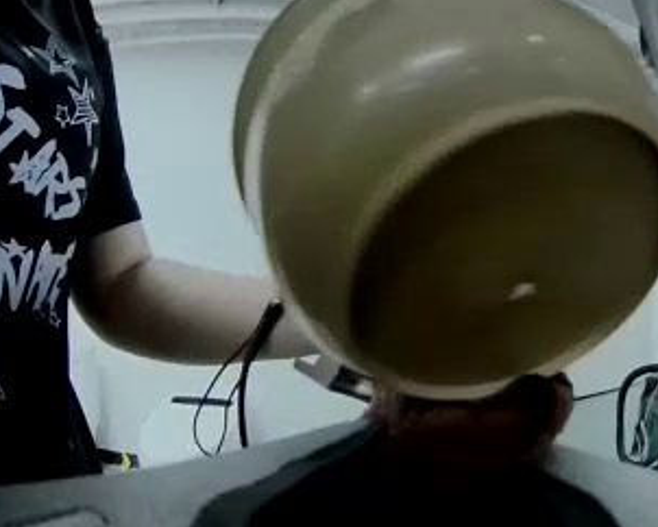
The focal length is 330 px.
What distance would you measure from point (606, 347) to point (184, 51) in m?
3.494

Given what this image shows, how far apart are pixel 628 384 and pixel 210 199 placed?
228.5 centimetres

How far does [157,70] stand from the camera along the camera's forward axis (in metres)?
1.840

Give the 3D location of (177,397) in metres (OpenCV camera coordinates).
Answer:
(-0.835, 0.708, 1.704)

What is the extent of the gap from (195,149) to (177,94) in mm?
379

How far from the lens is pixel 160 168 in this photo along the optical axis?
183.2 centimetres

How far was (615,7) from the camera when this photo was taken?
1170 millimetres

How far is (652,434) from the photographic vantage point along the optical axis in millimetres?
756

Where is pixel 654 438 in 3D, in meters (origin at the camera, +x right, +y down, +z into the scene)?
(1.137, 0.661, 0.739)

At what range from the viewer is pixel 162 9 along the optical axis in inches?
63.72

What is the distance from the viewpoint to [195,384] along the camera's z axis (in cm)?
176.6

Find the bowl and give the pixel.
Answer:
(452, 170)

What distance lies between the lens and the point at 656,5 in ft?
1.187

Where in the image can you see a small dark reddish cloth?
[471,414]

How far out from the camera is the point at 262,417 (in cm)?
182.0
